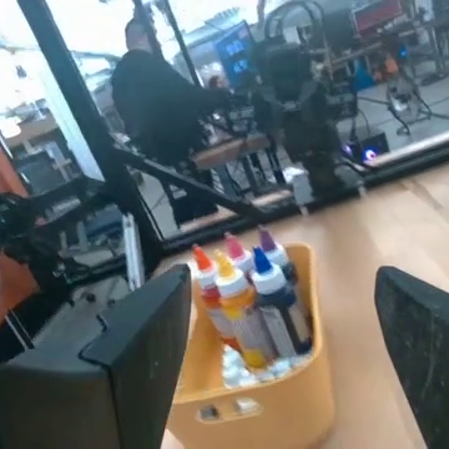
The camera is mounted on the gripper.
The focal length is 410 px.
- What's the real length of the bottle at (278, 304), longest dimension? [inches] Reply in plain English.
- Somewhere around 4.1 inches.
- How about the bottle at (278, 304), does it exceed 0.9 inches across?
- Yep.
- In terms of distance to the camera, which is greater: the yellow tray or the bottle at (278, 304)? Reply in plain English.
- The bottle is deeper.
